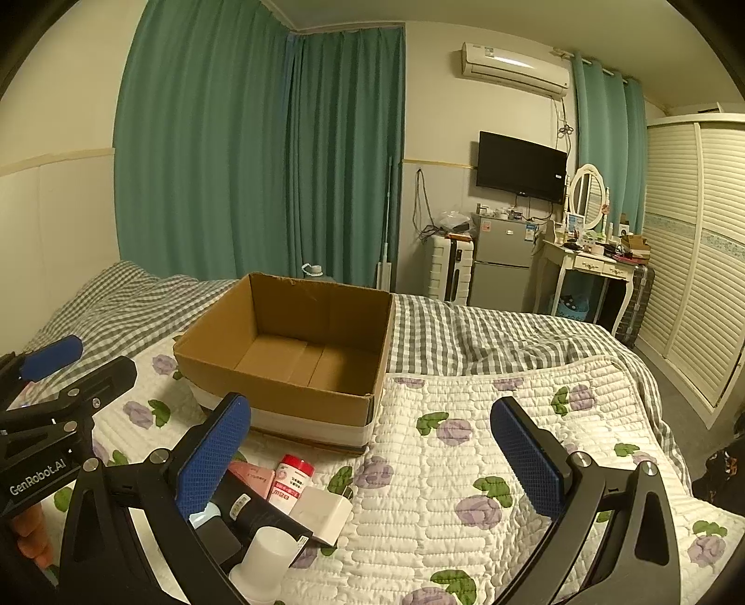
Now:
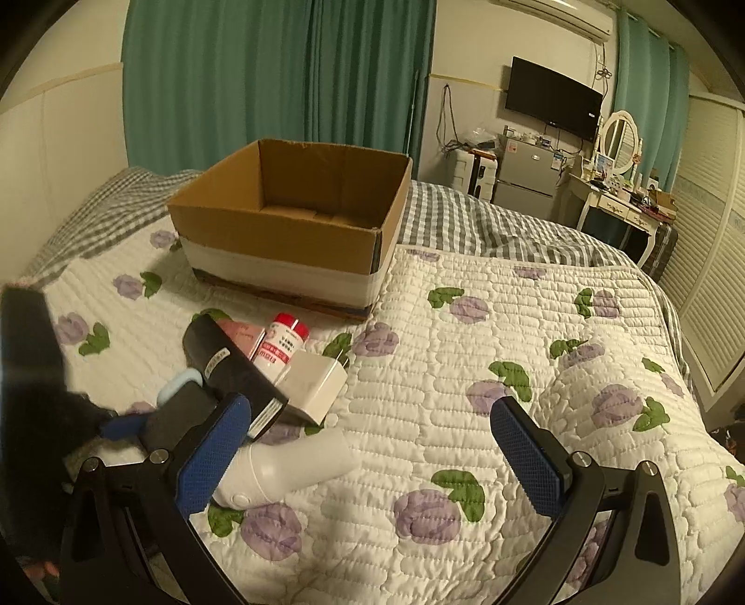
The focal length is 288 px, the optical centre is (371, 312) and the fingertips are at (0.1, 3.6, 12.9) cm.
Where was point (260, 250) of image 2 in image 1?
[266, 406]
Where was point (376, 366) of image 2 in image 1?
[376, 497]
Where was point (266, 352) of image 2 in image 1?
[279, 491]
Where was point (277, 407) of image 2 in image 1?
[304, 541]
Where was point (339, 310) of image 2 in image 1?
[338, 447]
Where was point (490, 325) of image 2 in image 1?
[473, 443]
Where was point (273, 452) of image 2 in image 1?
[299, 572]
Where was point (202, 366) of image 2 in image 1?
[226, 505]
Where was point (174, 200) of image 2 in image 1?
[179, 349]
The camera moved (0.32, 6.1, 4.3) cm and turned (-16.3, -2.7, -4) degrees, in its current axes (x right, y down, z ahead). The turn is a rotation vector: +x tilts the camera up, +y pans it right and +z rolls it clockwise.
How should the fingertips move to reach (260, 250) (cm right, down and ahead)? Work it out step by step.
In image 1: (266, 406)
Lens distortion: too large to triangulate
Depth by eye ≈ 22.8 cm
Right of the camera ≈ -9.4 cm
Down from the camera ≈ -5.3 cm
From the fingertips = (right, down, depth) - fingertips = (-9.4, -5.3, 22.8) - (0.1, 3.6, 12.9) = (-9.5, -8.9, 9.9) cm
Between the fingers? no
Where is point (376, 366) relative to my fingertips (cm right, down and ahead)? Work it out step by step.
In image 1: (376, 497)
Lens distortion: too large to triangulate
Depth by eye ≈ 24.0 cm
Right of the camera = (x - centre x) × depth / focal length = (376 - 371) × 24.0 / 288 = 0.4 cm
Down from the camera = (y - centre y) × depth / focal length = (366 - 312) × 24.0 / 288 = 4.5 cm
From the fingertips = (right, down, depth) - fingertips = (0.4, 4.5, 24.0) - (0.1, 3.6, 12.9) = (0.3, 0.9, 11.1) cm
Between the fingers? no
